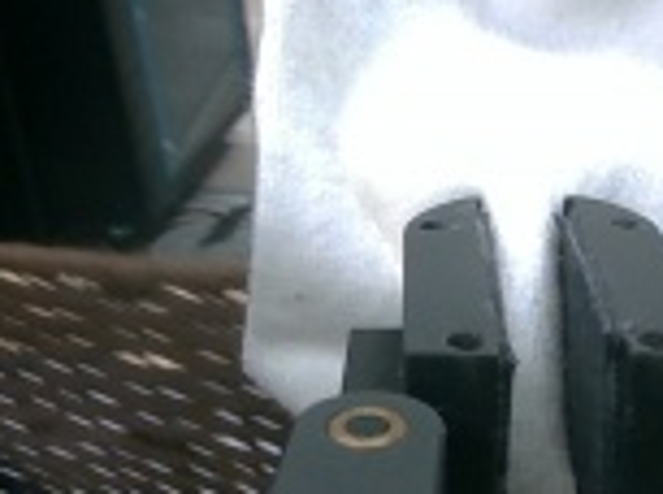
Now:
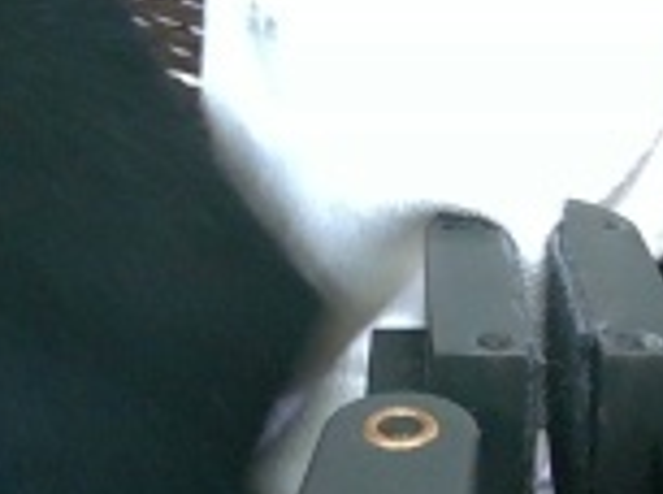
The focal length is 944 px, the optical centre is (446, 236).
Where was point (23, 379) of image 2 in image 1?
out of view
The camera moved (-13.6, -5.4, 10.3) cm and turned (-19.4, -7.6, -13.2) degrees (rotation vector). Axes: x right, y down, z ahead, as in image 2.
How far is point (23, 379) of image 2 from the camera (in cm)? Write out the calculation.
In image 1: out of view, so can't triangulate
Estimated depth: about 12.5 cm
